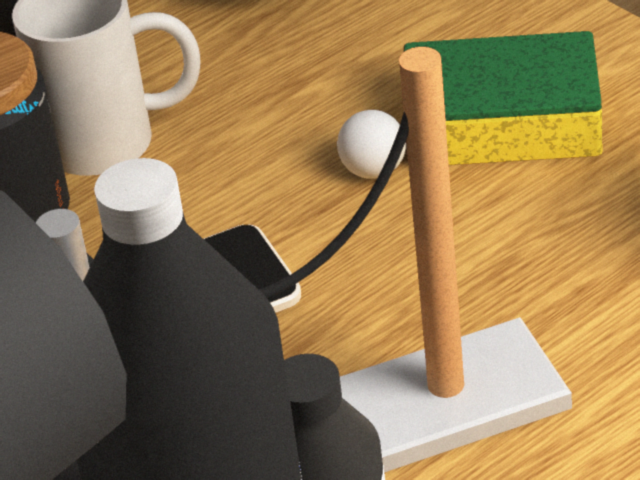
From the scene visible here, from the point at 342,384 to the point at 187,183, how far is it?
214 mm

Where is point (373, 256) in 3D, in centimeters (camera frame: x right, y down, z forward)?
(3.0, 0.9, 121.6)

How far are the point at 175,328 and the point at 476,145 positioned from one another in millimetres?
492

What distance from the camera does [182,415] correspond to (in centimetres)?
80.2

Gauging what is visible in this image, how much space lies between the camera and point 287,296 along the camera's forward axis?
1185mm

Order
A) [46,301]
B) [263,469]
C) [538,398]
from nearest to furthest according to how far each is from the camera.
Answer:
[46,301] → [263,469] → [538,398]

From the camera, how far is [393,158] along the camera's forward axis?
3.297 feet

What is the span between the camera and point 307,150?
1294mm

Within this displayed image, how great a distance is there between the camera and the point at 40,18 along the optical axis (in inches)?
50.67

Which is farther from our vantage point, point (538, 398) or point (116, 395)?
point (538, 398)

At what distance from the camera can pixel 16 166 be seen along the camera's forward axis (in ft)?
3.97

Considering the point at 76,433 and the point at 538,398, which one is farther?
the point at 538,398

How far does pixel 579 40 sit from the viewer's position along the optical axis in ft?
4.22

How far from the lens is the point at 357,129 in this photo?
1.24 meters

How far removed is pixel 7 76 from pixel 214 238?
0.484 feet

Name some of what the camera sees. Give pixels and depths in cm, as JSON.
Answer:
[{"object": "mug", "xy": [99, 76], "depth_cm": 125.3}, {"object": "sponge", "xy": [520, 97], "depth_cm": 124.9}]

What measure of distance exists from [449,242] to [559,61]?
26.5 centimetres

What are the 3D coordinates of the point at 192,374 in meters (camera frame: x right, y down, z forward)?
(-0.047, 0.050, 0.800)
